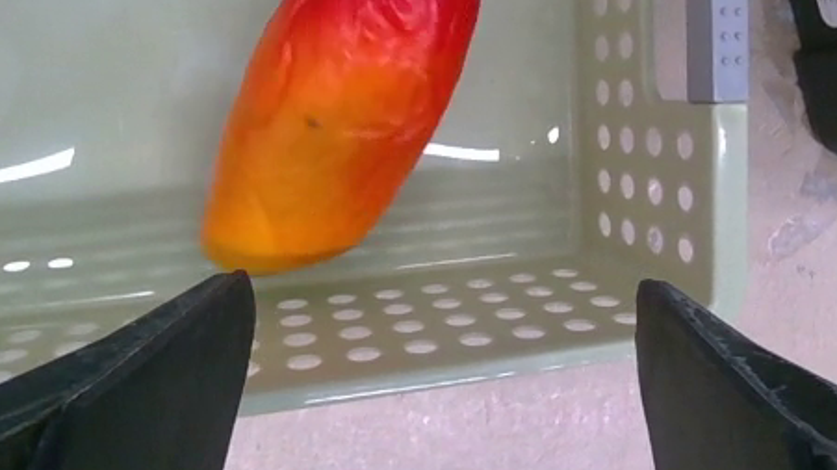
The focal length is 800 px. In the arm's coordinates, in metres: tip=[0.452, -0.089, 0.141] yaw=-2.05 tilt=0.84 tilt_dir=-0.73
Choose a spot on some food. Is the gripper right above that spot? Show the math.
Food: pixel (359, 54)
Spot straight below the gripper: (376, 235)
Offset right in the image ~ -0.008 m
Offset up in the image ~ 0.048 m
Image right, in the arm's axes = (cos(yaw), sin(yaw)) = (cos(-2.05), sin(-2.05)) = (-0.461, -0.887)
Image up, in the arm's axes = (-sin(yaw), cos(yaw)) = (0.887, -0.461)
Move = offset right * image right + offset up * image up = -0.008 * (-0.461, -0.887) + 0.048 * (0.887, -0.461) = (0.046, -0.015) m
Target = tip + move = (0.452, -0.089) + (0.046, -0.015) = (0.498, -0.104) m
Distance to move = sqrt(0.046**2 + (-0.015)**2) = 0.048 m
Lined up (within 0.02 m)? 0.048 >= 0.02, so no
